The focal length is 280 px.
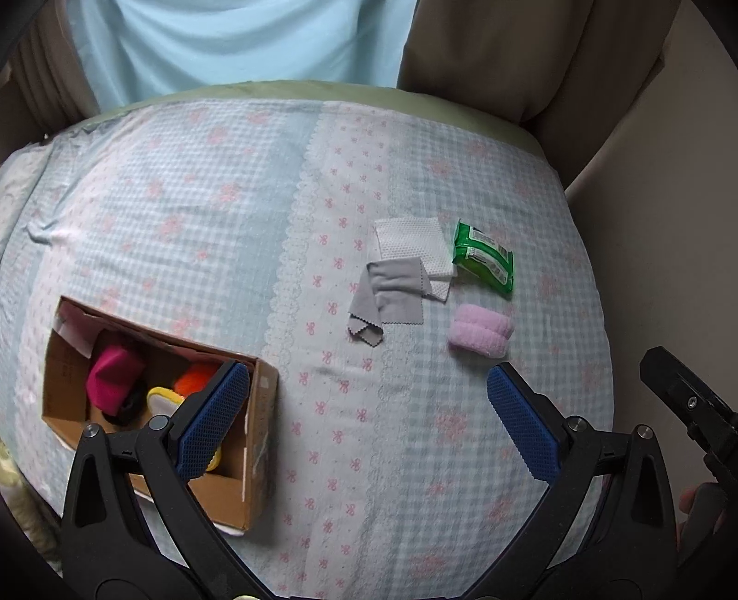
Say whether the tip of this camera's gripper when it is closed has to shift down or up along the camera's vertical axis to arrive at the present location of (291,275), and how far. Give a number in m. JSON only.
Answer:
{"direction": "up", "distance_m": 0.045}

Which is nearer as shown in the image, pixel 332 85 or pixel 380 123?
pixel 380 123

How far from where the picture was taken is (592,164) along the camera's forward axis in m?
0.55

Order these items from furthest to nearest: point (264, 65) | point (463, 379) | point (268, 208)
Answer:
point (264, 65) > point (268, 208) > point (463, 379)

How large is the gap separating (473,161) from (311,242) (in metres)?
0.34

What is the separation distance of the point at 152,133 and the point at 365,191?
0.53 meters

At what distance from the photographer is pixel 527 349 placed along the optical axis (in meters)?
0.35

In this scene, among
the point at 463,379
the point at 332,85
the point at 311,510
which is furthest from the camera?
the point at 332,85

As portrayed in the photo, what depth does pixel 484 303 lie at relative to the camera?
370 mm

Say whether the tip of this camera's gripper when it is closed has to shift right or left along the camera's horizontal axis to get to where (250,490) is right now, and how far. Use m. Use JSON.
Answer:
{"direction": "left", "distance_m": 0.102}

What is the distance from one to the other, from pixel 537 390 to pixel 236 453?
39.6 centimetres

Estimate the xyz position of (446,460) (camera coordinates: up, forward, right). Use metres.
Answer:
(-0.213, 0.286, 0.092)

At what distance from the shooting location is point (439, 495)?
10.43 inches

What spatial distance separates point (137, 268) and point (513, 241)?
59.9 centimetres

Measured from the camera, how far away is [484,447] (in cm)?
29.2

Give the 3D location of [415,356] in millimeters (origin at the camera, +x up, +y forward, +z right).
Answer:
(-89, 336, 56)

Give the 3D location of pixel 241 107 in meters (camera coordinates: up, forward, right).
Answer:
(0.369, 0.472, -0.271)

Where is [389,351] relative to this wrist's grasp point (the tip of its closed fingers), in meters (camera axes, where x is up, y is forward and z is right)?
(-0.048, 0.206, 0.025)

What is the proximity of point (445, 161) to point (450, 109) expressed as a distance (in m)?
0.21

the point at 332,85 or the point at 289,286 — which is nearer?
the point at 289,286

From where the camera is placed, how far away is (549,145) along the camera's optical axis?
0.60 m

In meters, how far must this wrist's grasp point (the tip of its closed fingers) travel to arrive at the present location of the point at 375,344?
0.21

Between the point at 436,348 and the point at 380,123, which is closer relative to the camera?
the point at 436,348

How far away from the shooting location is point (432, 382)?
0.32 metres

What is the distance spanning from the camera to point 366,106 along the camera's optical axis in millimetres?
497

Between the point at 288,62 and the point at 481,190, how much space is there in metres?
0.73

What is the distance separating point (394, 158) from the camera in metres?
0.46
